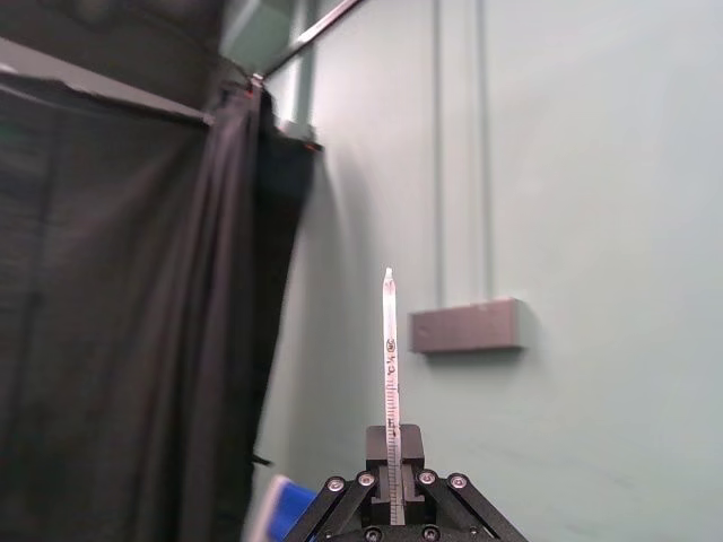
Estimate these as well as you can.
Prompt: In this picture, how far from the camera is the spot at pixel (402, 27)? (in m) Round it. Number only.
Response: 1.27

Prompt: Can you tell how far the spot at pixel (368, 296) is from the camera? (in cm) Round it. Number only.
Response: 118

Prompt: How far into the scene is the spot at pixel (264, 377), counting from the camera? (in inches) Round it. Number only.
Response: 52

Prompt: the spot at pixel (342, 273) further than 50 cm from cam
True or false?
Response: true

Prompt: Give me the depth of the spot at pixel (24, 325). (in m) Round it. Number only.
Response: 1.08

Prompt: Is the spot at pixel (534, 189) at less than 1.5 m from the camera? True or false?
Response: true

